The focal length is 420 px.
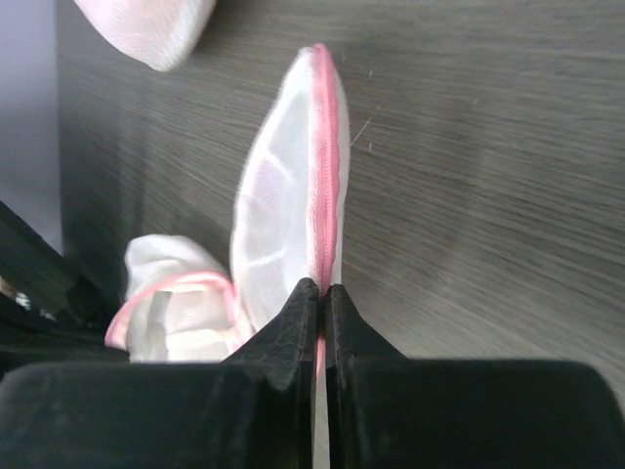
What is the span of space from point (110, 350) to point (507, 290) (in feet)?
1.005

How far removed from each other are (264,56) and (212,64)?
0.061 metres

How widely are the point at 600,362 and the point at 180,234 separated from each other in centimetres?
31.9

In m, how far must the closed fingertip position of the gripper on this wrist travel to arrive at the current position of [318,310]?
0.031

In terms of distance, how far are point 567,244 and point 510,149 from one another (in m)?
0.042

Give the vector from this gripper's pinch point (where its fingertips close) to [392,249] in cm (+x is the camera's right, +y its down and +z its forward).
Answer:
(3.6, -1.2, 6.0)

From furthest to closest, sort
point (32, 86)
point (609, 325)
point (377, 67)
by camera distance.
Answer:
1. point (32, 86)
2. point (377, 67)
3. point (609, 325)

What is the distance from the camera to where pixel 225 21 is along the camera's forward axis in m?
0.290

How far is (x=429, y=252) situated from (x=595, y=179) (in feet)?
0.241

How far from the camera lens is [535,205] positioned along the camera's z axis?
0.157m

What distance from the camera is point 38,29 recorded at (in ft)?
2.050

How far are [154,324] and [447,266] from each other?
222 mm

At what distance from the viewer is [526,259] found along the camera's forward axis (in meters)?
0.161

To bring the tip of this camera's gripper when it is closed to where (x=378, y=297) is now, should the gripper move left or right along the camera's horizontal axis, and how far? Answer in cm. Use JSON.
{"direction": "right", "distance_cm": 3.1}

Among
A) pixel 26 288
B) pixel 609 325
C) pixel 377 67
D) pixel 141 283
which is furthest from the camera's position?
pixel 26 288

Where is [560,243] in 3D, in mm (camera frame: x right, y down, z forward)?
(92, 3, 152)

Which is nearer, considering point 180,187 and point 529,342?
point 529,342

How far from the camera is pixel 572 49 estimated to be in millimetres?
142

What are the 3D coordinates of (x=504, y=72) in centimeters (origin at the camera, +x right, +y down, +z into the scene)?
(7.4, -6.3, 16.0)

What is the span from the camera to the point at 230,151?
0.303m

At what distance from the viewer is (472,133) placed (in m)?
0.172

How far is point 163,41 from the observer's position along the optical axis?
0.256 m

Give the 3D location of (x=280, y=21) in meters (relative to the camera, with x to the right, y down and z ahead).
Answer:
(-0.018, -0.125, 0.250)

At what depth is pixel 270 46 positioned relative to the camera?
10.20 inches

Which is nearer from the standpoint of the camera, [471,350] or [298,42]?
[471,350]

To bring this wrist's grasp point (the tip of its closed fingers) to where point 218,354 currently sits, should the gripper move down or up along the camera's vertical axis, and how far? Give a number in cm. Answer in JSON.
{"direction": "down", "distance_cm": 6.2}

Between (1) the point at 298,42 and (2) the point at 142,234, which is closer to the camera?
(1) the point at 298,42
